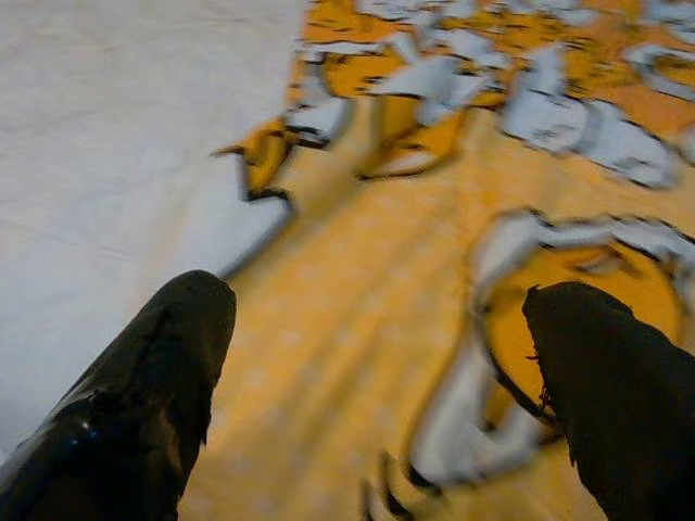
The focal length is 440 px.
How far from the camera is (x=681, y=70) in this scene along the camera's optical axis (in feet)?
1.843

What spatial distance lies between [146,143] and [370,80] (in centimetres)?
23.6

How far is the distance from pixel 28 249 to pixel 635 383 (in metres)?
0.344

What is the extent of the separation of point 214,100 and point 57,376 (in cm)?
30.9

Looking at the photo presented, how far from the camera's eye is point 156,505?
6.3cm

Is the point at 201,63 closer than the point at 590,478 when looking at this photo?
No

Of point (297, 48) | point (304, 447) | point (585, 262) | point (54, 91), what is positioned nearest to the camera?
point (304, 447)

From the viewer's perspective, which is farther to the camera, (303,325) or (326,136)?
(326,136)

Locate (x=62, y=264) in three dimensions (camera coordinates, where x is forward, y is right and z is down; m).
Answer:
(0.290, -0.184, 0.006)

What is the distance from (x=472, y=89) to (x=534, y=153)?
103 millimetres

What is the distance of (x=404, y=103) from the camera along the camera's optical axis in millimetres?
354

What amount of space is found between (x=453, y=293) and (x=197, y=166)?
0.776 ft

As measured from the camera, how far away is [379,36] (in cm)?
59.4

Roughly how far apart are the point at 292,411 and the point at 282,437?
0.043 ft

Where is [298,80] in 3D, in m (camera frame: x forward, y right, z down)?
(0.484, -0.050, -0.191)

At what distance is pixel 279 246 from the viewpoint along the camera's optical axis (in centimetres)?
26.6

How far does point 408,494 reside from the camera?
215 mm

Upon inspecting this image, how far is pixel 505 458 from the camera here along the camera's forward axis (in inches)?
8.55

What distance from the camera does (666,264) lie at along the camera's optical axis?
288mm

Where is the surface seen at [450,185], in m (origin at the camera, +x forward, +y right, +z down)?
(0.323, 0.078, -0.052)

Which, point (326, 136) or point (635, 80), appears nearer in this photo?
point (326, 136)

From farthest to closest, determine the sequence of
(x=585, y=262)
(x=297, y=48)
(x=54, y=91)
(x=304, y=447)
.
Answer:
(x=297, y=48) → (x=54, y=91) → (x=585, y=262) → (x=304, y=447)

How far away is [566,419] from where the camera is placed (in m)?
0.086
